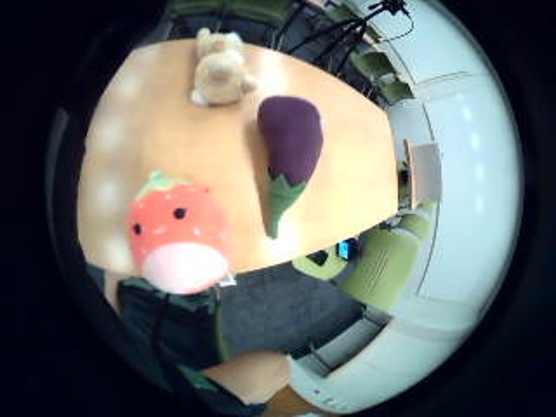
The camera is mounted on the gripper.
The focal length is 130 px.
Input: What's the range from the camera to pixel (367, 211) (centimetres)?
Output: It's 34.1 centimetres away.
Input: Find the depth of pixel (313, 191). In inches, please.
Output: Roughly 9.7 inches from the viewpoint.
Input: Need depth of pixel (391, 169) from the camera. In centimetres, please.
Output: It's about 43.0 centimetres away.
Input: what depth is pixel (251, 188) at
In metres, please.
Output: Roughly 0.188 metres.
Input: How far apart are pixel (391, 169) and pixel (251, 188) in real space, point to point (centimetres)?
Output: About 56.4 centimetres apart.
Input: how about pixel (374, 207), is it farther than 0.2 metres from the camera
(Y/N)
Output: Y
